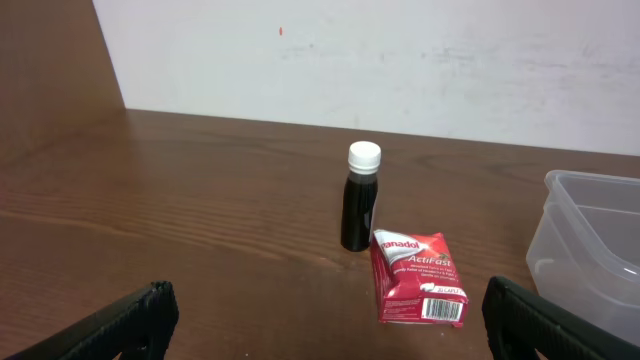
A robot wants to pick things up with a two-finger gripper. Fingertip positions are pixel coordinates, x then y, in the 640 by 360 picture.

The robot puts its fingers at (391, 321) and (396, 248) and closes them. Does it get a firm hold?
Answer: No

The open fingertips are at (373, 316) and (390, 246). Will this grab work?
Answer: No

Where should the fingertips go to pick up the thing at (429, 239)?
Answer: [[369, 280], [461, 297]]

